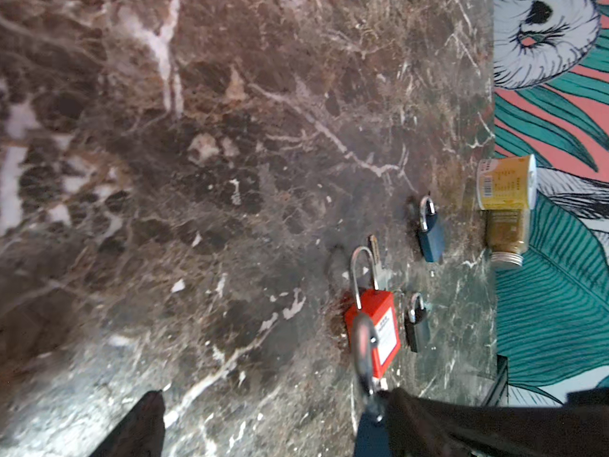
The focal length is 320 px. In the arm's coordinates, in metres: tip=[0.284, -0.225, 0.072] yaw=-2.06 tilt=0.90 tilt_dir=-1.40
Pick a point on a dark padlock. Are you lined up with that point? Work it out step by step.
Dark padlock: pixel (416, 326)
Going straight down, the gripper lands at: (168, 355)
Error right in the image ~ 0.244 m
Error up in the image ~ -0.032 m (as if seen from straight overhead; perspective puts the point's pixel above the landing spot)
Image right, in the arm's axes = (cos(yaw), sin(yaw)) = (cos(-2.06), sin(-2.06)) = (-0.470, -0.883)
Image up, in the arm's axes = (-sin(yaw), cos(yaw)) = (0.883, -0.470)
Move = error right * image right + error up * image up = 0.244 * (-0.470, -0.883) + (-0.032) * (0.883, -0.470) = (-0.143, -0.200) m
Goal = tip + move = (0.284, -0.225) + (-0.143, -0.200) = (0.141, -0.425) m
Distance to move = sqrt((-0.143)**2 + (-0.200)**2) = 0.246 m
Lined up (within 0.02 m)? 0.246 >= 0.02, so no
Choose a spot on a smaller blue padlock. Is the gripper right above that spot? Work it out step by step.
Smaller blue padlock: pixel (431, 241)
Going straight down, the gripper lands at: (168, 355)
Error right in the image ~ 0.271 m
Error up in the image ~ 0.041 m
Image right, in the arm's axes = (cos(yaw), sin(yaw)) = (cos(-2.06), sin(-2.06)) = (-0.470, -0.883)
Image up, in the arm's axes = (-sin(yaw), cos(yaw)) = (0.883, -0.470)
Move = error right * image right + error up * image up = 0.271 * (-0.470, -0.883) + 0.041 * (0.883, -0.470) = (-0.091, -0.259) m
Goal = tip + move = (0.284, -0.225) + (-0.091, -0.259) = (0.193, -0.484) m
Distance to move = sqrt((-0.091)**2 + (-0.259)**2) = 0.275 m
Lined up (within 0.02 m)? 0.275 >= 0.02, so no
